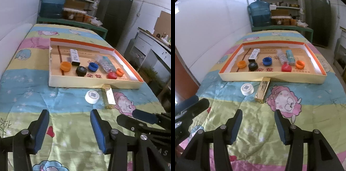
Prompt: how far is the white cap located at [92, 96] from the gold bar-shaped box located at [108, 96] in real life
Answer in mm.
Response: 39

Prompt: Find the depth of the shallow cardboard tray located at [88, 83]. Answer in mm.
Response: 236

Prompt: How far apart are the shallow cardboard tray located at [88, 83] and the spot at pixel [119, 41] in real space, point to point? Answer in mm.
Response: 2466

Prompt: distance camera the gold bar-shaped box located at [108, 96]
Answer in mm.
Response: 224

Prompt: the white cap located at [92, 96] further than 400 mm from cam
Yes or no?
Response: no

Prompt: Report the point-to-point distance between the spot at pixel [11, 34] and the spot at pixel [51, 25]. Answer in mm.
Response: 501

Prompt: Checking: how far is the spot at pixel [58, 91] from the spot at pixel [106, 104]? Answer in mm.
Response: 106

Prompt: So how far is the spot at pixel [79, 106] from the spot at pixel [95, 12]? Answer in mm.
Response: 2251

